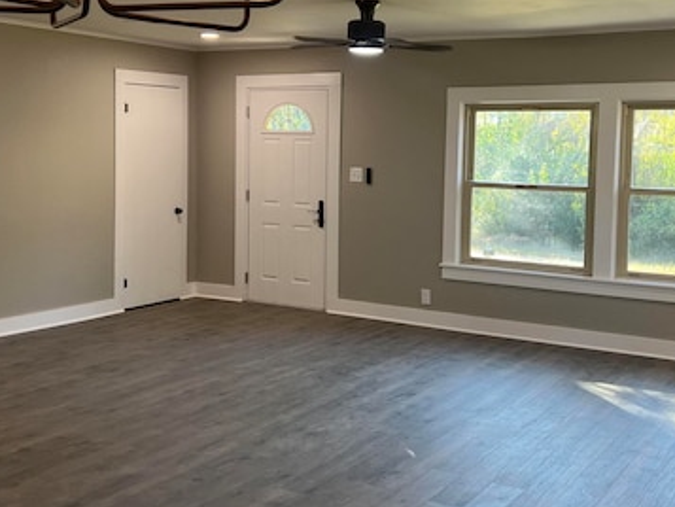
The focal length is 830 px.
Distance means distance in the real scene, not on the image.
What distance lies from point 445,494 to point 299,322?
3572 millimetres

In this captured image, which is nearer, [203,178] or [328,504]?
[328,504]

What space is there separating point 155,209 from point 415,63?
2.76 metres

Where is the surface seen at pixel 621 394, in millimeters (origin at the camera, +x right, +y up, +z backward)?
(1786, -881, -5285)

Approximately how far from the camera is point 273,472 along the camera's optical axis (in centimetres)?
399

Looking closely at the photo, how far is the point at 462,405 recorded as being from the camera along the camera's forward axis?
16.6ft

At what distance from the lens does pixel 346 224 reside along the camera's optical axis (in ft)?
24.5

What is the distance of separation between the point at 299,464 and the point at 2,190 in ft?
11.9

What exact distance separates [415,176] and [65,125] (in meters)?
2.95

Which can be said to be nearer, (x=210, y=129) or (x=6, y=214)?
(x=6, y=214)

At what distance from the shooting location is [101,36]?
7.01m

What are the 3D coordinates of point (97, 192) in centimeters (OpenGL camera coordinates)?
(-207, 53, -713)

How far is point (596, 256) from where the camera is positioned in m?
6.36

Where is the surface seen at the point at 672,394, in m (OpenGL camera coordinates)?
(2.11, -0.88, -5.29)

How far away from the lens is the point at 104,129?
23.4 feet

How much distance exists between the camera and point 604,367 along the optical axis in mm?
5890

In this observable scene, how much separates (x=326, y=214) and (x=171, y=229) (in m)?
1.55

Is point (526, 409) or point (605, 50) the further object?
point (605, 50)

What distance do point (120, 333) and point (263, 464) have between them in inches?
117

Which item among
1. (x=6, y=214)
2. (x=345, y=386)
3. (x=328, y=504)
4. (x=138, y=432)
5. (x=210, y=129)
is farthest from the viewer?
(x=210, y=129)

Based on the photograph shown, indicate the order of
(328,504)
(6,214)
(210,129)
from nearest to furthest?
(328,504), (6,214), (210,129)

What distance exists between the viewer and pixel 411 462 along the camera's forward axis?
415 centimetres

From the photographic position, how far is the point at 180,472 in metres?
3.97
